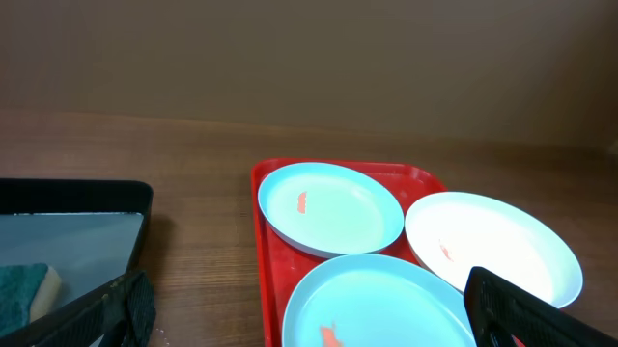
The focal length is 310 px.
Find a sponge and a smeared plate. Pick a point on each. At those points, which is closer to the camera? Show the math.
Sponge: pixel (31, 282), depth: about 23.3 cm
Smeared plate: pixel (331, 211), depth: about 41.0 cm
Depths: 23.3 < 41.0
Answer: sponge
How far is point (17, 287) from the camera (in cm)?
22.9
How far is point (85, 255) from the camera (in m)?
0.292
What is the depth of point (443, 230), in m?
0.406
